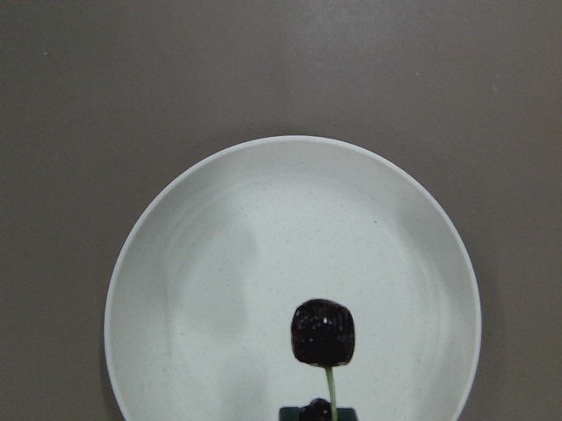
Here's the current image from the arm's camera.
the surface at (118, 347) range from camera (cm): 20.7
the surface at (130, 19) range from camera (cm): 24.2
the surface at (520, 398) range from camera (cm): 25.3
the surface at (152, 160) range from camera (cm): 23.9
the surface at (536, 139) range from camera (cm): 26.6
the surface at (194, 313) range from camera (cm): 23.1
